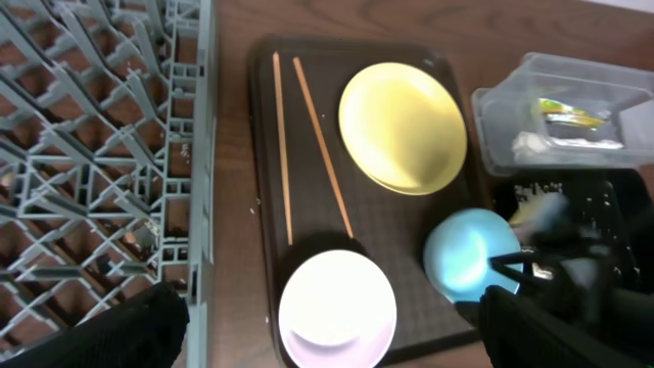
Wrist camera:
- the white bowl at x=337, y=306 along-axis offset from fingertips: 7.8 inches
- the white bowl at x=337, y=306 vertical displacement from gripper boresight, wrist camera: 8.2 inches down
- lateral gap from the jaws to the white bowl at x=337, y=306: 0.4 inches right
